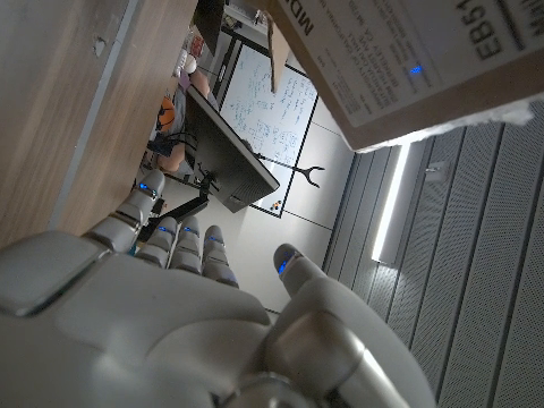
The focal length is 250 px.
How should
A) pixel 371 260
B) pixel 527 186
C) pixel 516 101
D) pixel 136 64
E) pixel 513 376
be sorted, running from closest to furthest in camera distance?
pixel 516 101 → pixel 136 64 → pixel 513 376 → pixel 527 186 → pixel 371 260

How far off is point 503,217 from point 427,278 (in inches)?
18.19

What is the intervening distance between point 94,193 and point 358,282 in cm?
208.2

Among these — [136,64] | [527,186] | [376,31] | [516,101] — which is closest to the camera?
[516,101]

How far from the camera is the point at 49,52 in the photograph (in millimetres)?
158

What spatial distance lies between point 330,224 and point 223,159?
193.5 centimetres

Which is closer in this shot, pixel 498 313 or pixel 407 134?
pixel 407 134

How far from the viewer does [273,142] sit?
7.223 ft

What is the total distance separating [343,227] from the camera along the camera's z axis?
8.106ft

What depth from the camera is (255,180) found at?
77.7 cm

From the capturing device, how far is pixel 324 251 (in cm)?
255.6

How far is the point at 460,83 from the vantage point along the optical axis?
106 mm

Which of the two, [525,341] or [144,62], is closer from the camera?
[144,62]

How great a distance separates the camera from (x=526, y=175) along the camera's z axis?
1.372 meters

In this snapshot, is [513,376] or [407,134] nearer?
[407,134]

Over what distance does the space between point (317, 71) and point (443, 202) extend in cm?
183.2

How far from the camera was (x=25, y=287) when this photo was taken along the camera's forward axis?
0.044 meters

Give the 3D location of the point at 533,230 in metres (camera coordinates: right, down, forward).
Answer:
(1.130, 0.111, 1.278)

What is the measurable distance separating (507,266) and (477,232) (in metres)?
0.205

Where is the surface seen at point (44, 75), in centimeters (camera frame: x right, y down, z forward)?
(-16.2, -8.5, 16.0)

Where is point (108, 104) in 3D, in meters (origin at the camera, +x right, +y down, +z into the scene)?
(-0.190, -0.106, 0.269)

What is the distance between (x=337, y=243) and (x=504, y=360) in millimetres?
1361

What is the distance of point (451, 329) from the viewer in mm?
1412
